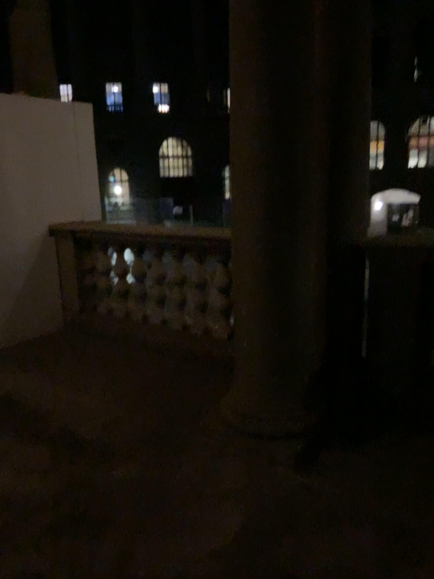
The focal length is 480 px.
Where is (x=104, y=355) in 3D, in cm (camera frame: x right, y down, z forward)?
(-90, 58, 389)

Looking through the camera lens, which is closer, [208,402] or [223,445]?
[223,445]

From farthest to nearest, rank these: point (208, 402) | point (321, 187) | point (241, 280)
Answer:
1. point (208, 402)
2. point (321, 187)
3. point (241, 280)

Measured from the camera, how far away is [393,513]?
1986 mm

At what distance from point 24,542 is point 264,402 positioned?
3.94 feet

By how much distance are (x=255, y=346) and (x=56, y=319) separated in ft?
9.09

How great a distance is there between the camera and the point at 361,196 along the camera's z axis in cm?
280

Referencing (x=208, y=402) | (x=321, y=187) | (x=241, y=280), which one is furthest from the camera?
(x=208, y=402)

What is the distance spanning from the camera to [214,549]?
70.9 inches

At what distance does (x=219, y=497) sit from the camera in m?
2.12

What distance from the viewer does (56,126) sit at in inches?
171

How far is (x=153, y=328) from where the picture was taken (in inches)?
156

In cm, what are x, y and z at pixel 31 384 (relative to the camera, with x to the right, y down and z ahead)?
(-128, 71, 338)

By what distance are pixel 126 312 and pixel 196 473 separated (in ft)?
7.01

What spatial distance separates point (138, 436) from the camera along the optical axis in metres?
2.64

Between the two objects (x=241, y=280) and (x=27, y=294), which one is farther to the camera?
(x=27, y=294)

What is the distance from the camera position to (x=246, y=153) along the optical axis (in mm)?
2211

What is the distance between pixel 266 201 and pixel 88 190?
9.47ft

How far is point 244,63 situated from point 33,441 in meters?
2.19

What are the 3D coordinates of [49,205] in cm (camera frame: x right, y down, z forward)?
(-151, -70, 440)

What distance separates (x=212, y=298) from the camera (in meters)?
3.58

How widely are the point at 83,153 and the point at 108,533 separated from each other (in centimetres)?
358
